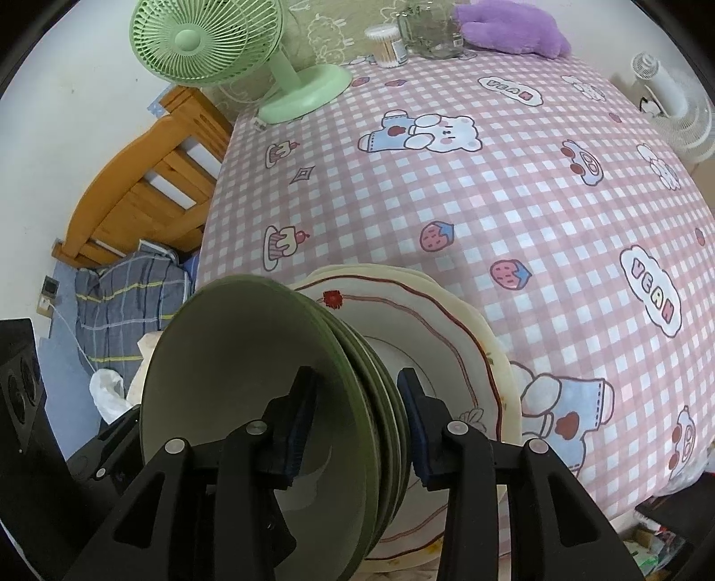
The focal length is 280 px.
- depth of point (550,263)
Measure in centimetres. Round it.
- 18 cm.
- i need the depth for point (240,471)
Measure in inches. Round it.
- 2 in.
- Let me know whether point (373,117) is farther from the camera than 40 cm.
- No.
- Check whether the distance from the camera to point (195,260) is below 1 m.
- Yes.
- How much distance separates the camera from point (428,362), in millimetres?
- 150 mm.
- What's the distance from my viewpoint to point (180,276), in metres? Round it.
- 0.71 m.
